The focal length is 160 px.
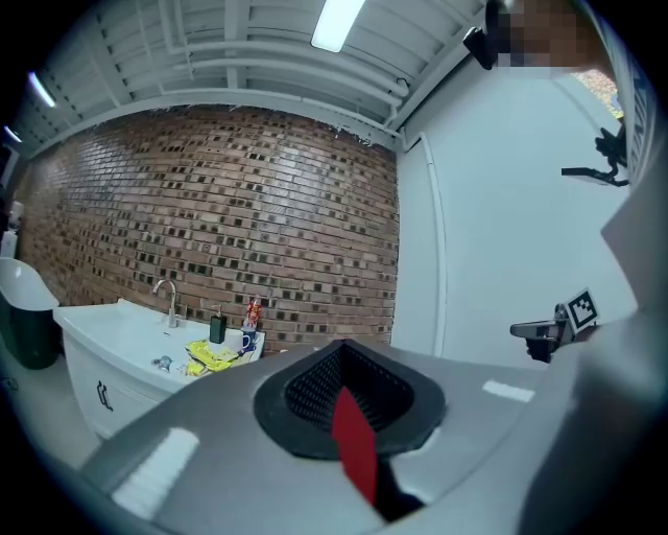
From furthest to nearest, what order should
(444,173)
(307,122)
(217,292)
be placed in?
(307,122)
(444,173)
(217,292)

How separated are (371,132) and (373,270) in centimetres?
133.5

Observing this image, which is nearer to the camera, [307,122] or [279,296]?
[279,296]

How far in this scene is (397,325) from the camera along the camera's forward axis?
102.4cm

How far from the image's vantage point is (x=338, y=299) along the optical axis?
3.131 ft

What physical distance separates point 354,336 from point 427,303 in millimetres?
494

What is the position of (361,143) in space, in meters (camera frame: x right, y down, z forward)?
(0.208, -1.067, 1.173)

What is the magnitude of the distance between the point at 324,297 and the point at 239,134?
51.47 inches

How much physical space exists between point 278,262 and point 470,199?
3.580 feet

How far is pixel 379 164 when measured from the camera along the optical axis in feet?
3.95

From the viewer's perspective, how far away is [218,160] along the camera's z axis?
0.78 meters

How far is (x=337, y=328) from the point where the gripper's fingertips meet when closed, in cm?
88.7

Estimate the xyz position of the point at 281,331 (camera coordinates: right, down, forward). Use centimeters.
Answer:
(-31.8, 37.4, 82.2)

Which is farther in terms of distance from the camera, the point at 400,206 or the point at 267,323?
the point at 400,206

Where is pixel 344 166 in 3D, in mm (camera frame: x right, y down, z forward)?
(54, -749, 1081)

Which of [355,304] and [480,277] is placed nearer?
[480,277]

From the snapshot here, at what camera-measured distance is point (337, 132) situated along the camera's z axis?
1.11m

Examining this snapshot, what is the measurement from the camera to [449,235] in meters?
0.75

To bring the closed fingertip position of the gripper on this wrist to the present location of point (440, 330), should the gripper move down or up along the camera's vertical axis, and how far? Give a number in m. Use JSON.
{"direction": "down", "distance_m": 0.276}

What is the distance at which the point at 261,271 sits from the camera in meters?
0.82

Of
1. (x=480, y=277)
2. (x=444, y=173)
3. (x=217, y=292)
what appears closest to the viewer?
(x=480, y=277)

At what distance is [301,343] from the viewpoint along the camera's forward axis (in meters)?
0.85

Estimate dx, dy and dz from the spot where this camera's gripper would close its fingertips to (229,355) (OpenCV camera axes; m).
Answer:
(-0.439, 0.305, 0.392)

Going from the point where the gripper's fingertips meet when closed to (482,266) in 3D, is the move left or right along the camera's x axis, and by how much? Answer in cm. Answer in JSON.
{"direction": "right", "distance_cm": 63.6}

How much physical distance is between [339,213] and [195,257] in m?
0.91

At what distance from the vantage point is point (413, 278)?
959 mm

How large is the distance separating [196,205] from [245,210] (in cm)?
31.9
